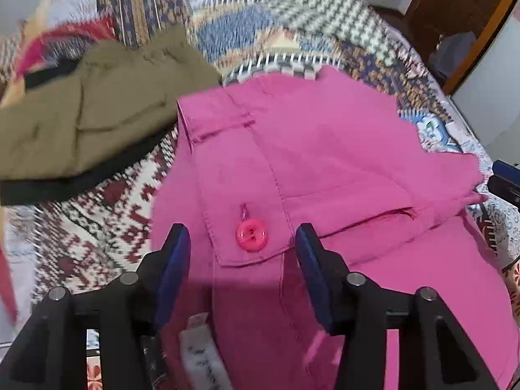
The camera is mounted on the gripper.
The brighter pink button at x=250, y=235 measures 1.6 cm across.
Between the soft pink pants at x=324, y=168 and the white label at x=206, y=367, the one closer to the camera is the white label.
In the real scene, the folded garment at x=84, y=123 and the brighter pink button at x=250, y=235 are separated by 25.0 cm, point to point.
